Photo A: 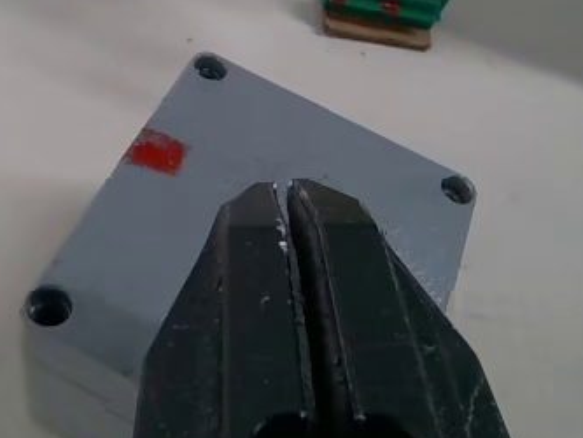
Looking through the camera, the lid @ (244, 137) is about 143 mm away.
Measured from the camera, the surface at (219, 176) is 136 mm away.
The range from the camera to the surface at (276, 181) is 139 mm.
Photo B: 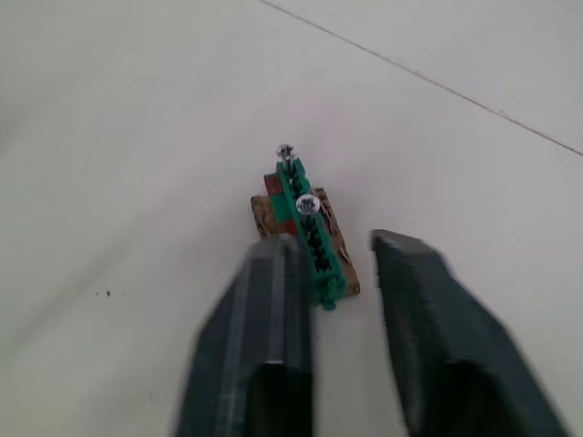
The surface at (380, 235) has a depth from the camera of 96 mm.
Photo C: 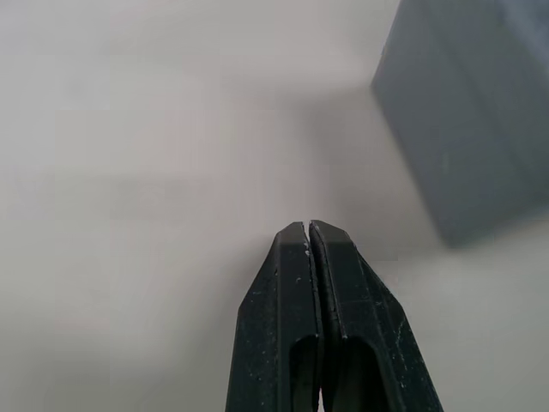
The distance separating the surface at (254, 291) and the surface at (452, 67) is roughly 83 mm.
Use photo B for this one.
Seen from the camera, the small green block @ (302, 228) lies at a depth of 114 mm.
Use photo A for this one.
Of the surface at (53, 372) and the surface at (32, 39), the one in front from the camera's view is the surface at (53, 372).
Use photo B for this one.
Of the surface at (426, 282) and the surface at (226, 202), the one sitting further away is the surface at (226, 202).
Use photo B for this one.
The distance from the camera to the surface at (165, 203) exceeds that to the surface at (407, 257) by 63 mm.
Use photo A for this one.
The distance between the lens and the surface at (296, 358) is 63 mm.
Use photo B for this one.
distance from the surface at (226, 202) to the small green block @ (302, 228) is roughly 40 mm
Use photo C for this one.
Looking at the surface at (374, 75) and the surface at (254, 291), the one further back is the surface at (374, 75).
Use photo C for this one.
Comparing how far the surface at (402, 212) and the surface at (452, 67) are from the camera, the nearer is the surface at (452, 67).
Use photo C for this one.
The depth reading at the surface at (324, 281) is 67 mm.
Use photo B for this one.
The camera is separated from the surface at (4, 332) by 115 mm.
